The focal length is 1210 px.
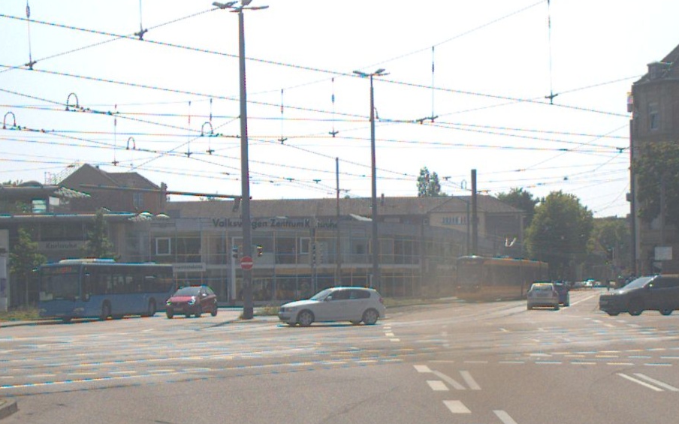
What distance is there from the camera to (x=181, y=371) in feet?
70.1

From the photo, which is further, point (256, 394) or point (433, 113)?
point (433, 113)

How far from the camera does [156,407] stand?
616 inches

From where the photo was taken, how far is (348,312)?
46.5m

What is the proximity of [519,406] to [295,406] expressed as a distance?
296 cm

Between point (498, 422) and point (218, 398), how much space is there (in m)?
4.41

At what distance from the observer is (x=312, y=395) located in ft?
56.1

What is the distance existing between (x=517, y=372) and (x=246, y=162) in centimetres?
3560

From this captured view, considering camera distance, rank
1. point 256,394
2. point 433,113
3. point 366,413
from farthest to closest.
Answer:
1. point 433,113
2. point 256,394
3. point 366,413

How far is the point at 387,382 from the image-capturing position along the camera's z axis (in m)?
19.2

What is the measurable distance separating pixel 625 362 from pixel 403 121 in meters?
10.3

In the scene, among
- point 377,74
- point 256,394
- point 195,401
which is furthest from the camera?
point 377,74

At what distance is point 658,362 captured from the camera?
23.1 m

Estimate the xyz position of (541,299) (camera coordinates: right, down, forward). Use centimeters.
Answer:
(1133, 467, 6785)

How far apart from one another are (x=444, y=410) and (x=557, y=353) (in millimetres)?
10375

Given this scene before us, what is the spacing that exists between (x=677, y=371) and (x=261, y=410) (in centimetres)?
939

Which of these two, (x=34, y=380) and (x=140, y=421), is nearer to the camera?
(x=140, y=421)

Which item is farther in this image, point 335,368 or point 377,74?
point 377,74

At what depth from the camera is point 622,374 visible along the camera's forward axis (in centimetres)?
2102

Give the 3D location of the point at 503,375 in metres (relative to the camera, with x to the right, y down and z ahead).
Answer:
(2.77, 2.64, 20.36)

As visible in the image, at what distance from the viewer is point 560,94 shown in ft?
96.0

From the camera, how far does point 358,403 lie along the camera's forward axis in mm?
16245

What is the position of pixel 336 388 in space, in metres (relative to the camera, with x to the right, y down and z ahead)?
(-0.05, 2.55, 18.28)
